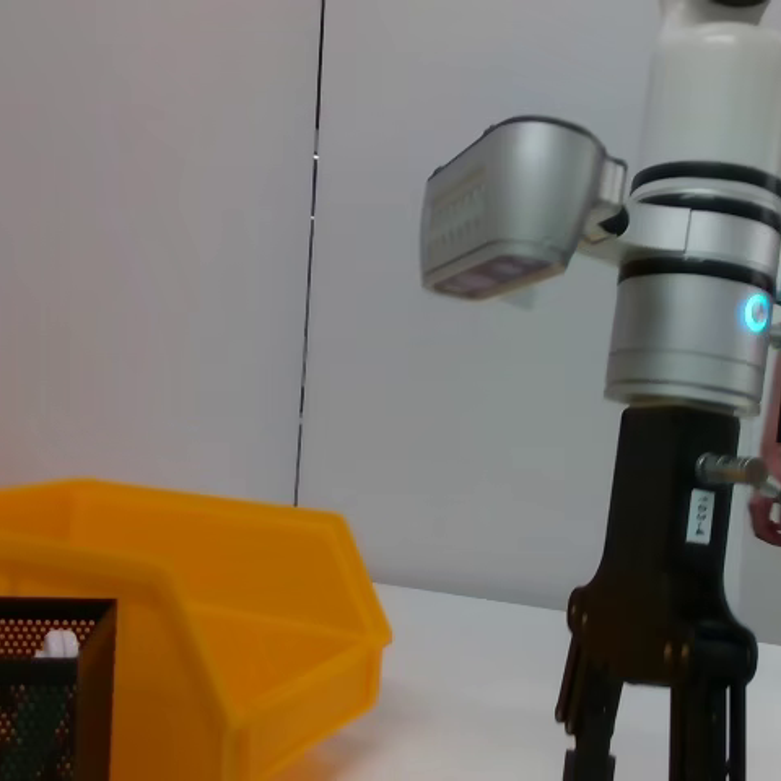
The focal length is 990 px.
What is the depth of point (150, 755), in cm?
41.7
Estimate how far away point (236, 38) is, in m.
0.764
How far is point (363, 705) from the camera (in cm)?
50.6
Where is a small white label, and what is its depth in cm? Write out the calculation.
Location: (702, 500)
Endpoints: (698, 544), (703, 491)
Span in the image = √((703 - 698)² + (544 - 491)²) = 53 px
Real span ≈ 1.9 cm
Distance from the camera = focal length · real span / span in the image = 990 · 1.9 / 53 = 35.5 cm
